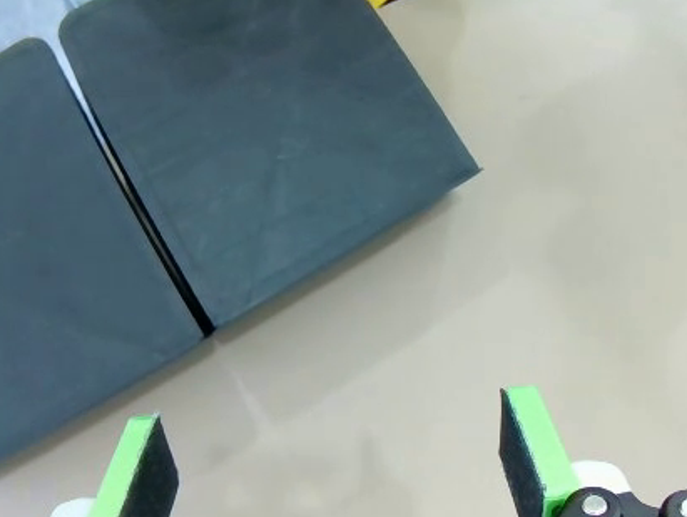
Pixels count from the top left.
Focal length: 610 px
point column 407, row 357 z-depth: 434 mm.
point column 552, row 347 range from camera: 439 mm.
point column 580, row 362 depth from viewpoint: 435 mm.
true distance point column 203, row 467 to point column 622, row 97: 489 mm.
